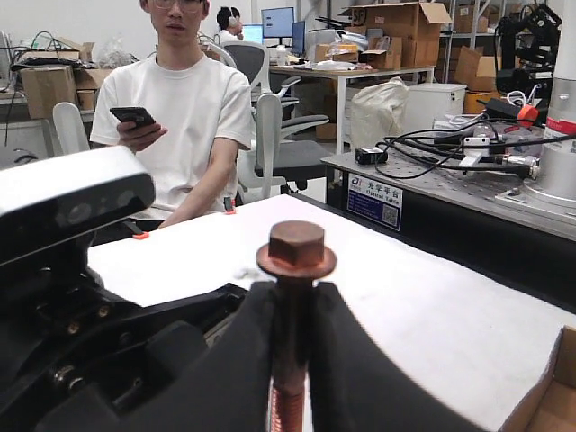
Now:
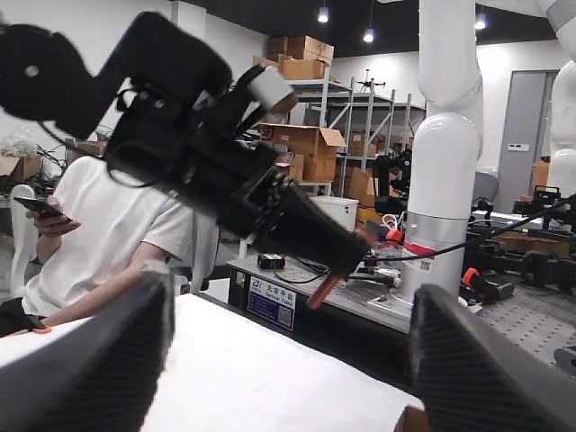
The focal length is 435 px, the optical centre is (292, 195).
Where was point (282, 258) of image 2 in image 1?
[383, 152]
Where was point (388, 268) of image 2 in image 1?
[521, 155]
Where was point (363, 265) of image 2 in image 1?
[487, 153]
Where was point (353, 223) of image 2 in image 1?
[460, 111]
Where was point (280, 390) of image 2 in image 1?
[392, 299]
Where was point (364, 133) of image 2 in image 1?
[473, 5]
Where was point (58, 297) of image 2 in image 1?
[161, 202]
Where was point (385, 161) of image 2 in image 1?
[511, 24]
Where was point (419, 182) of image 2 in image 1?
[575, 35]
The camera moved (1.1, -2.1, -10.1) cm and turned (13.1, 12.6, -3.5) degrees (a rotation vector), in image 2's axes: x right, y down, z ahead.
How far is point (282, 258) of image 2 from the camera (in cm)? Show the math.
In image 1: (383, 152)
Lens distortion: small
With the camera's turn undone = (383, 152) rotated by (-13.1, -12.6, 3.5) degrees = (285, 255)
Shift in x = 285 - 282 = 3 px, too small to triangulate
Depth ≈ 87.6 cm
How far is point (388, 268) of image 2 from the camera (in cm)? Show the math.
In image 1: (521, 155)
Lens distortion: small
With the camera's turn undone = (521, 155) rotated by (-13.1, -12.6, 3.5) degrees = (410, 265)
Shift in x = 410 - 388 = 22 px
Pixels from centre = 410 - 292 = 118 px
Depth = (focal length × move right - pixels from centre × move ahead) / shift = (435 × 1.1 - 118 × (-10.1)) / 22 = (478.5 - (-1191.8)) / 22 = 1670.3 / 22 = 75.9 cm
